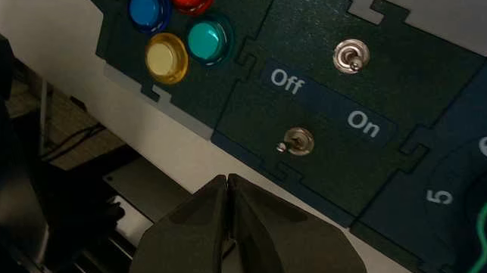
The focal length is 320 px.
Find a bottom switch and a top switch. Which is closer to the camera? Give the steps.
Bottom switch: at (298, 142), depth ~ 18.6 cm
Top switch: at (351, 56), depth ~ 16.3 cm
Compare the depths: 16.3 < 18.6
Closer to the camera: top switch
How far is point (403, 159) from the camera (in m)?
0.16
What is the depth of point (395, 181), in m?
0.17
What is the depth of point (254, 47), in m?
0.19
